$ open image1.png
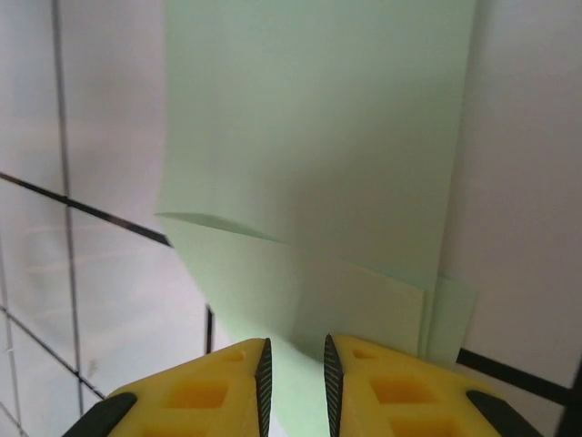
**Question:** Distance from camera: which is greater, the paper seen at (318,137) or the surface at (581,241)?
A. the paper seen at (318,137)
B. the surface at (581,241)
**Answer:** A

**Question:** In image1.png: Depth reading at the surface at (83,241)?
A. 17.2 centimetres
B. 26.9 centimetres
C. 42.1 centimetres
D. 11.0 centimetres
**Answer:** A

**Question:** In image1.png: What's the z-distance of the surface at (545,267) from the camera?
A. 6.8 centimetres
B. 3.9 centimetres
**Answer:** A

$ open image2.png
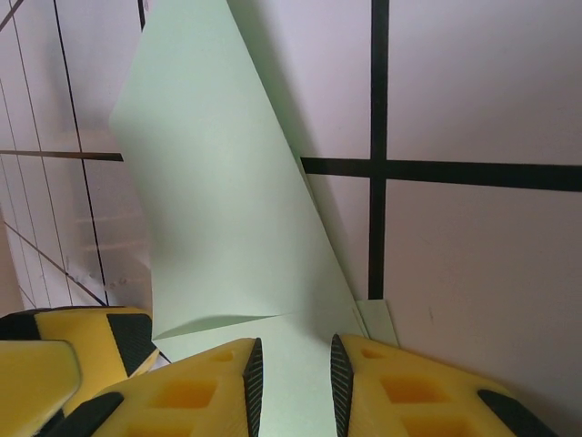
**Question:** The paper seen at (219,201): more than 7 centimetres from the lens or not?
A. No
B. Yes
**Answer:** B

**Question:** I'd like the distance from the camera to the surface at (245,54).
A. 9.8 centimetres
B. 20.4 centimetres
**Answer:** A

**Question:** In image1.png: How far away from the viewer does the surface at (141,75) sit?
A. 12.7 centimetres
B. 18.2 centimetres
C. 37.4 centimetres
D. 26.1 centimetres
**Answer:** A

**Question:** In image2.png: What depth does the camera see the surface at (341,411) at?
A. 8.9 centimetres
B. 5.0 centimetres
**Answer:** A

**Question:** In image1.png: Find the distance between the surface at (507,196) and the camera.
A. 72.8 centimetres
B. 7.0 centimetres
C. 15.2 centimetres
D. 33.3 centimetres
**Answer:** B

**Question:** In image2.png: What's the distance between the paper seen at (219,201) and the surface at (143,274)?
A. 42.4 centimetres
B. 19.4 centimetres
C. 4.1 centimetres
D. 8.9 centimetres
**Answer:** D

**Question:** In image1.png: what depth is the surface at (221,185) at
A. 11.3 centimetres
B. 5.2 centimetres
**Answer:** A

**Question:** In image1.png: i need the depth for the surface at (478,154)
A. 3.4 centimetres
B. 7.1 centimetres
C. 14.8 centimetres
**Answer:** B

